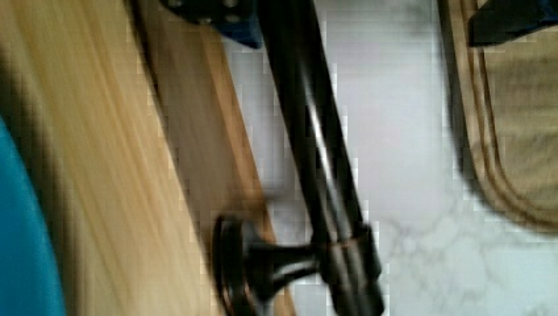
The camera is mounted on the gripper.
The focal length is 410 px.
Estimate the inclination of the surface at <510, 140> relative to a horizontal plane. approx. 2°
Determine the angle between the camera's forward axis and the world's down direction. approx. 11°
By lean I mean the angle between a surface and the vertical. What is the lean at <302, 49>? approx. 75°
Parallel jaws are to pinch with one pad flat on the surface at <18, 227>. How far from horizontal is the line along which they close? approx. 61°
